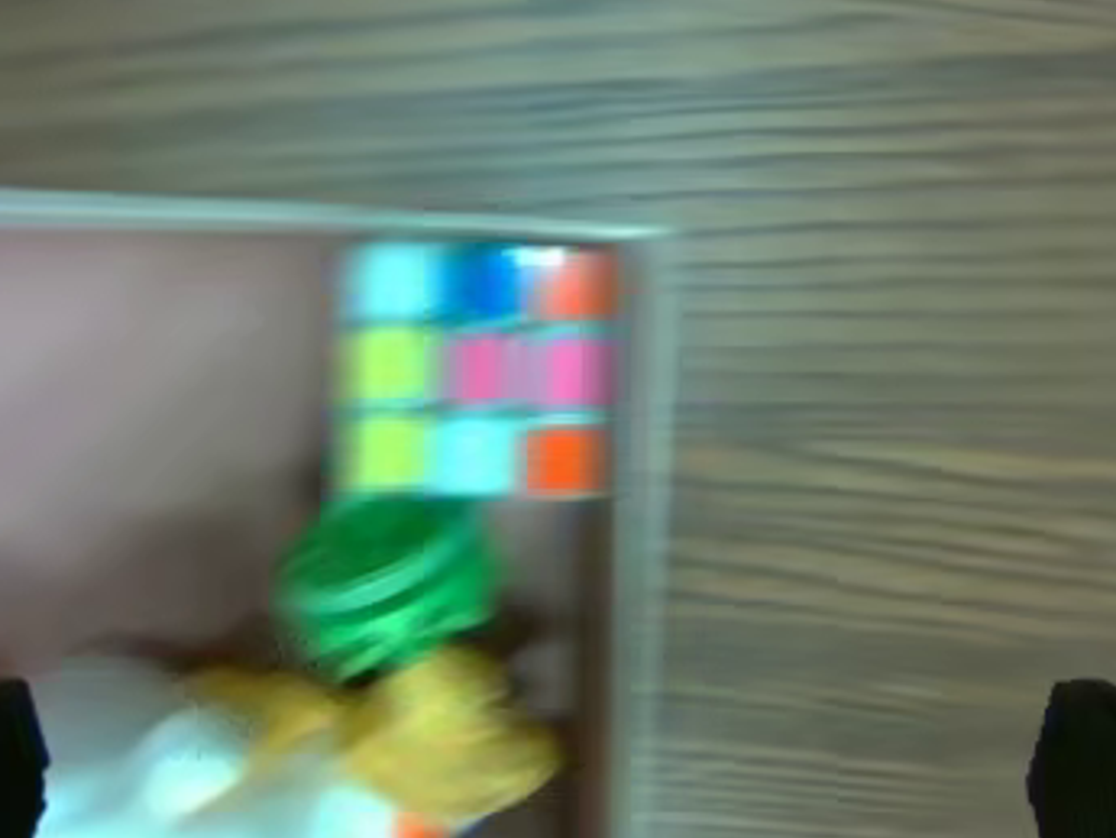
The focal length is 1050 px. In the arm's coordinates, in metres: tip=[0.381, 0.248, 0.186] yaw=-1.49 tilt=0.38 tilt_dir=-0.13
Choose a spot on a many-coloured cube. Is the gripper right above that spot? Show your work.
Many-coloured cube: at (477, 373)
Going straight down, the gripper lands at: (468, 475)
Error right in the picture ≈ 0.002 m
Error up in the picture ≈ 0.023 m
Picture right, in the arm's axes = (cos(yaw), sin(yaw)) = (cos(-1.49), sin(-1.49)) = (0.081, -0.997)
Picture up, in the arm's axes = (-sin(yaw), cos(yaw)) = (0.997, 0.081)
Move = error right × picture right + error up × picture up = 0.002 × (0.081, -0.997) + 0.023 × (0.997, 0.081) = (0.023, 0.000) m
Goal = tip + move = (0.381, 0.248) + (0.023, 0.000) = (0.404, 0.248) m
Length of the move = √(0.023² + 0.000²) = 0.023 m
Lined up (within 0.02 m)? 0.023 ≥ 0.02, so no
